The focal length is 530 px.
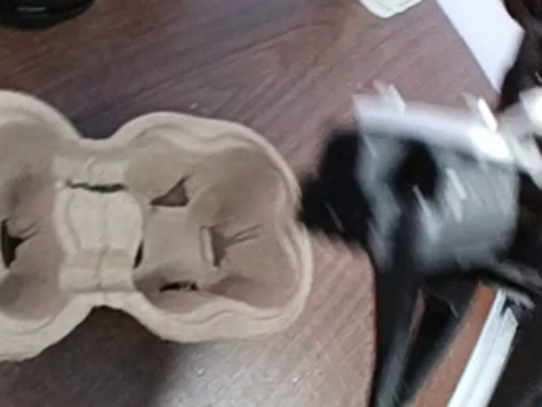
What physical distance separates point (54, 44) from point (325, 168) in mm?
216

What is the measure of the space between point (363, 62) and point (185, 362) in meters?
0.301

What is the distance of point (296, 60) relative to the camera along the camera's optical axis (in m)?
0.385

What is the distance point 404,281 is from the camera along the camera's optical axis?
0.179 meters

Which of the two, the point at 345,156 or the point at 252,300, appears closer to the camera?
the point at 345,156

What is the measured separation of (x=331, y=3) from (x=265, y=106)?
16.0 cm

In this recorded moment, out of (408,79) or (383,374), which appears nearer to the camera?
(383,374)

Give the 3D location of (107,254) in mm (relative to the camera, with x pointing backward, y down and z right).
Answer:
(-202, 20, -64)

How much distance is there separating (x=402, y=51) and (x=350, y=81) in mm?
112

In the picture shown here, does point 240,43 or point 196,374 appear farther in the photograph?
point 240,43

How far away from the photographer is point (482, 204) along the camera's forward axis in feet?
0.350

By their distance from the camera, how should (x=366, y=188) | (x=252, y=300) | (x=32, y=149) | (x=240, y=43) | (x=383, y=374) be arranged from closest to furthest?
(x=366, y=188) < (x=383, y=374) < (x=32, y=149) < (x=252, y=300) < (x=240, y=43)

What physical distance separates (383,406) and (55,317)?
0.126 meters

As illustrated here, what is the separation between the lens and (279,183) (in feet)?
0.883

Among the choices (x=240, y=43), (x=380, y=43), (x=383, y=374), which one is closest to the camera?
(x=383, y=374)

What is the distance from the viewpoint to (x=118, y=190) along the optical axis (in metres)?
0.219

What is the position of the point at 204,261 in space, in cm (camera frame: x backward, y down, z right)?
(-27.4, 3.0, -3.5)

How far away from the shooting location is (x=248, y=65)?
1.147 feet

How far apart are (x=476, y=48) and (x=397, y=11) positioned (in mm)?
186

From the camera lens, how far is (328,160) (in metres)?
0.109

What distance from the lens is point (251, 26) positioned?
1.203 feet

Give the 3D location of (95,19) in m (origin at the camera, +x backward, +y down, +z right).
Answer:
(-0.287, -0.109, -0.100)

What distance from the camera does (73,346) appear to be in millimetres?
218
